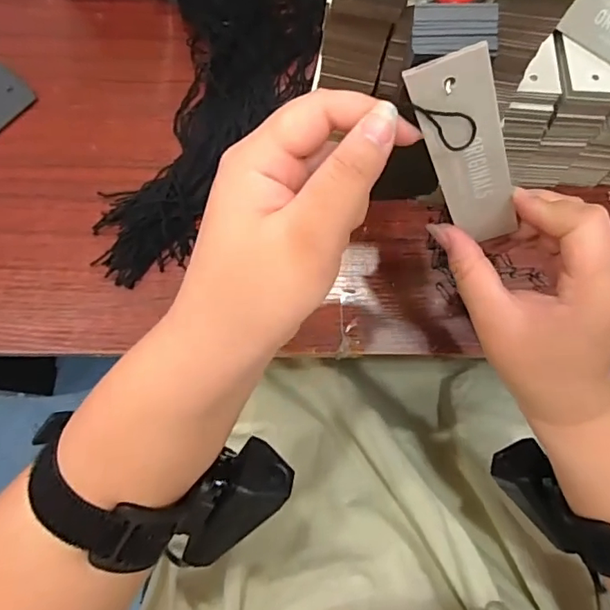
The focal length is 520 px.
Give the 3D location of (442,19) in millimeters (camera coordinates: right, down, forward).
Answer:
(51, -105, 174)

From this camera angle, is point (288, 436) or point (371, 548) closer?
point (371, 548)

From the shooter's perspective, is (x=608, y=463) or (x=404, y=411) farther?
(x=404, y=411)

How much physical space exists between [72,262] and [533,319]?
308 millimetres

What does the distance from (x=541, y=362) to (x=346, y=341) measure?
0.469 ft

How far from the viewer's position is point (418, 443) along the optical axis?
1.745 ft

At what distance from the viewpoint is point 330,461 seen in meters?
0.49

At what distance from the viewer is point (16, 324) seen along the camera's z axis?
38.7cm

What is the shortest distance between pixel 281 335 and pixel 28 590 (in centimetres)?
18.3

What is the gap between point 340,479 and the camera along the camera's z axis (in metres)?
0.47

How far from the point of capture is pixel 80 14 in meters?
0.44

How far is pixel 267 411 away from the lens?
1.745ft

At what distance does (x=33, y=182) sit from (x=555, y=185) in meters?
0.40

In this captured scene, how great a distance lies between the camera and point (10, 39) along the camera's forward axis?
43.3 cm

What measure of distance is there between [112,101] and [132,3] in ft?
0.33

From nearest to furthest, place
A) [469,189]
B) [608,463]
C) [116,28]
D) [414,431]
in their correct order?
1. [469,189]
2. [608,463]
3. [116,28]
4. [414,431]

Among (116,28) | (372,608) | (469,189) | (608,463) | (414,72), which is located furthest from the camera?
(116,28)

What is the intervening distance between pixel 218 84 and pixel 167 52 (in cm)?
7.2

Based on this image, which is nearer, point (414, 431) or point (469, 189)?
point (469, 189)

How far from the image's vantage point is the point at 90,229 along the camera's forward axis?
390mm

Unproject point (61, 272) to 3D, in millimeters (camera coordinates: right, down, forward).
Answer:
(-167, -27, 386)

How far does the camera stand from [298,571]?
430 mm

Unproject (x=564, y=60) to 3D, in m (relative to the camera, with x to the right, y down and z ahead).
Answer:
(0.160, -0.150, 0.288)
